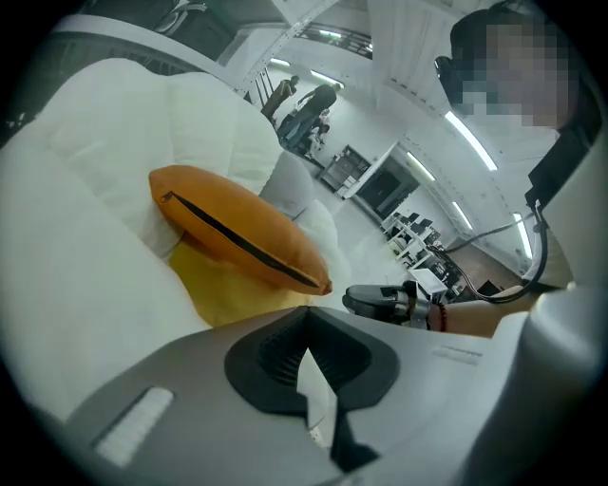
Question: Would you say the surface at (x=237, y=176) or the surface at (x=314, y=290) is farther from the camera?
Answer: The surface at (x=237, y=176).

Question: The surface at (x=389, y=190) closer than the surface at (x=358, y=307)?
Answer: Nope.

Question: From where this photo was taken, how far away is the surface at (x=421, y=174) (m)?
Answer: It's about 4.09 metres away.

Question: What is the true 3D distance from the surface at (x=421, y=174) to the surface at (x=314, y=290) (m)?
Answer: Looks like 6.17 metres.

